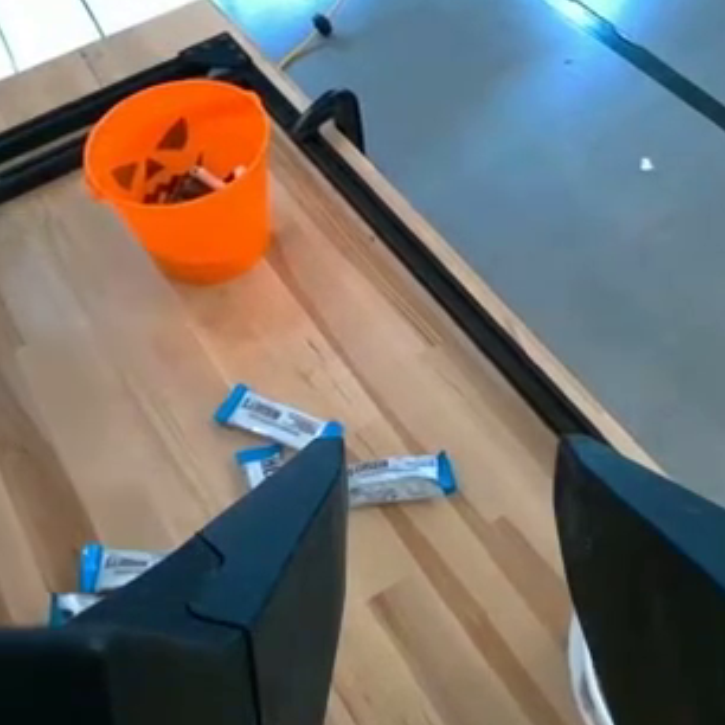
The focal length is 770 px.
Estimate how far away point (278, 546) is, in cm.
7.2
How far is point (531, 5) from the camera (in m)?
2.330
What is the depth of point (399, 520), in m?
0.547
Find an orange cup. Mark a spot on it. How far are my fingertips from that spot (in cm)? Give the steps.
Where the fingertips would meet: pixel (464, 467), depth ≈ 10.9 cm
Orange cup: pixel (193, 122), depth ≈ 67.2 cm
Ahead = object depth − fingertip depth = 67.2 − 10.9 = 56.3 cm
Right of the fingertips ≈ -18.3 cm
Down from the fingertips ≈ -20.6 cm
Distance = √(ahead² + right² + down²) = √(56.3² + (-18.3)² + (-20.6)²) = 62.7 cm
